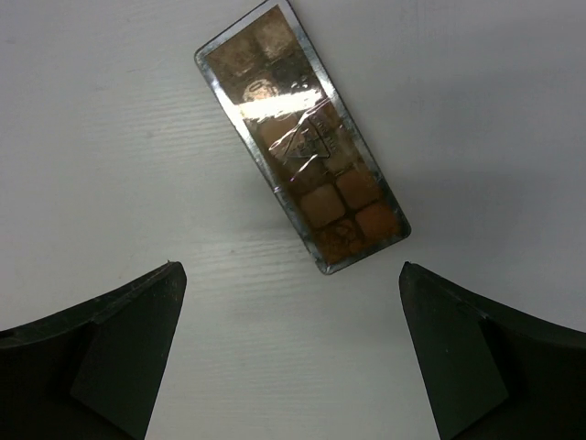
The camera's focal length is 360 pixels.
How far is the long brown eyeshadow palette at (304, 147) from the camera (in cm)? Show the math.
True size ~ 12.9 cm
Edge pixels: (237, 23), (364, 256)
Size in the image = sqrt((364 - 237)**2 + (256 - 23)**2) = 265 px
Depth = focal length * true size / size in the image = 360 * 12.9 / 265 = 17.5 cm
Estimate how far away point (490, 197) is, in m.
0.18
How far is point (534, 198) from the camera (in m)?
0.18
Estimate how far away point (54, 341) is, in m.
0.07
